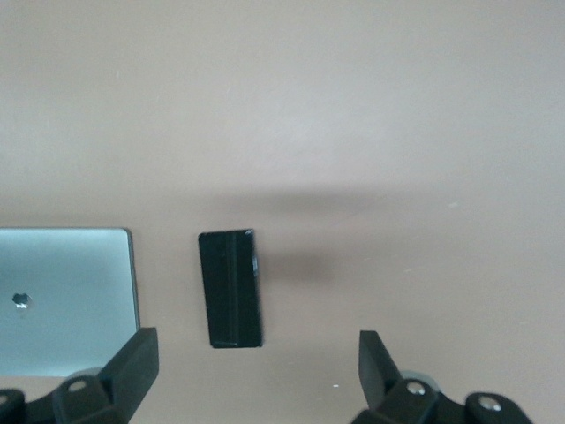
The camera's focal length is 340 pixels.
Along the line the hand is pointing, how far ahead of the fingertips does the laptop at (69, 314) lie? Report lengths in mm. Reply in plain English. The laptop at (69, 314) is 291 mm ahead.
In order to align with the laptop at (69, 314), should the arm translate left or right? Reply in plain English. Left!
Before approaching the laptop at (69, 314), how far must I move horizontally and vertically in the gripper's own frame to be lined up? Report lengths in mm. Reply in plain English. Shift 281 mm left and 112 mm down.
